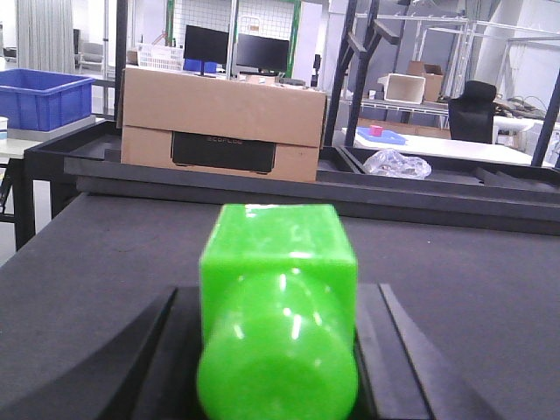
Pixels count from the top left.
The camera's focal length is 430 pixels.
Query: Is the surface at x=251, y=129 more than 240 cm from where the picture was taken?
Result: No.
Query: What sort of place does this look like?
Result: A workshop or lab
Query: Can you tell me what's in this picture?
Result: A bright green object is held by a dark gripper over a dark surface, with a cardboard box, monitors, plastic bins and other equipment in the background.
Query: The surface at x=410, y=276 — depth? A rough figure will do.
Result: Approx. 79 cm.
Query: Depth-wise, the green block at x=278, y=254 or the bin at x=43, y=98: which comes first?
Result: The green block.
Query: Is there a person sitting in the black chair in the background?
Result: No, nobody is visible.
